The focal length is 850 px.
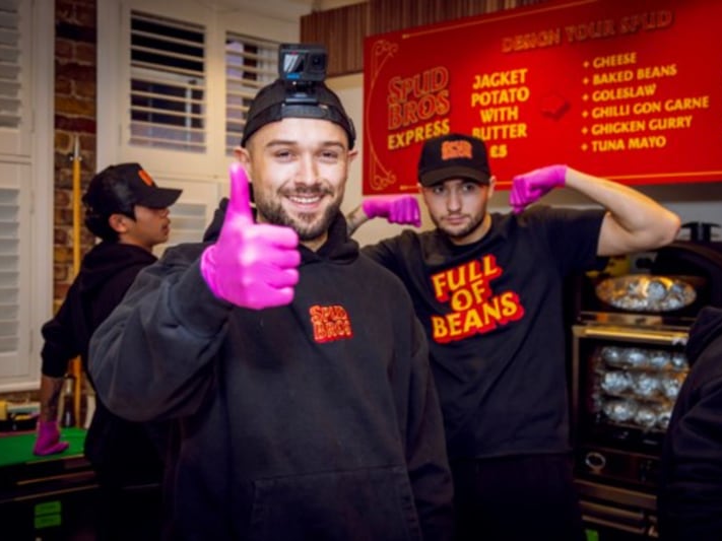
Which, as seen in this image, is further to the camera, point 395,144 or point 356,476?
point 395,144

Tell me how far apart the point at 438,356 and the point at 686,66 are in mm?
1459

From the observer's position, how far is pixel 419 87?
3.97 meters

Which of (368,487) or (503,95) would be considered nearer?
(368,487)

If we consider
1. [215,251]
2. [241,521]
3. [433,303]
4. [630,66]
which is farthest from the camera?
[630,66]

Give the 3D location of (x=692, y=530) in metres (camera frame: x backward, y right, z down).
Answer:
(-1.59, 0.62, 0.49)

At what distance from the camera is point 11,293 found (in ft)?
12.7

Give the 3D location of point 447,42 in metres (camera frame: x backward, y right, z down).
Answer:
(-3.85, 0.39, -1.03)

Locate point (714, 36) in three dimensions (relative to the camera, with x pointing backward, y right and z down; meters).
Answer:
(-3.04, 1.27, -0.84)

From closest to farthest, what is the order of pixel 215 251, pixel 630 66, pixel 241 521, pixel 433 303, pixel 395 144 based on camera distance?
pixel 215 251, pixel 241 521, pixel 433 303, pixel 630 66, pixel 395 144

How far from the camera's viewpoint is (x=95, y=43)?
4.08m

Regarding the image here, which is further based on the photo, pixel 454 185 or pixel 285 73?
pixel 454 185

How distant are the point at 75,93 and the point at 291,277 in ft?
10.3

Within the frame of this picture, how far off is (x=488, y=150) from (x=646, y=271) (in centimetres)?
84

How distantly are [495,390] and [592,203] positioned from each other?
1.48 metres

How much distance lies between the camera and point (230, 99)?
4609mm

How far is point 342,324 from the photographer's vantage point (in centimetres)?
169

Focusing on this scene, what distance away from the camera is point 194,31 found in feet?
14.5

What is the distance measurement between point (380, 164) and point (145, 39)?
1.34m

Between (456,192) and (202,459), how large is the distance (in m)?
1.50

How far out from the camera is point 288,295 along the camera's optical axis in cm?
129

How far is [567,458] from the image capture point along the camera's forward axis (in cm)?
263

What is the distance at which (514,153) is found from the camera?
3630mm
